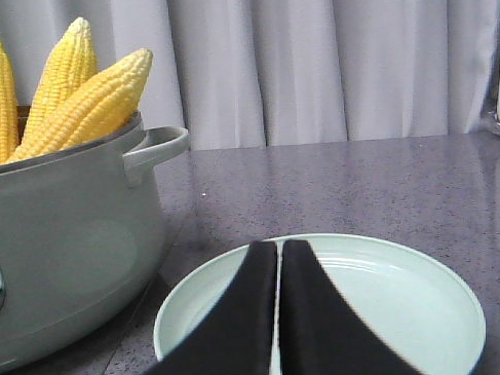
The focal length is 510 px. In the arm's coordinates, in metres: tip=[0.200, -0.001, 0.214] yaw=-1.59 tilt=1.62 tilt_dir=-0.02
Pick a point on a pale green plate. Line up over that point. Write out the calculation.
Pale green plate: pixel (404, 300)
Spot straight below the gripper: below the image
Offset right in the image ~ 0.080 m
Offset up in the image ~ 0.192 m
Image right, in the arm's axes = (cos(yaw), sin(yaw)) = (cos(-1.59), sin(-1.59)) = (-0.019, -1.000)
Image up, in the arm's axes = (-sin(yaw), cos(yaw)) = (1.000, -0.019)
Move = offset right * image right + offset up * image up = 0.080 * (-0.019, -1.000) + 0.192 * (1.000, -0.019) = (0.190, -0.084) m
Goal = tip + move = (0.200, -0.001) + (0.190, -0.084) = (0.390, -0.085) m
Distance to move = sqrt(0.190**2 + (-0.084)**2) = 0.208 m
Lined up before moving (within 0.02 m)? 0.208 >= 0.02, so no
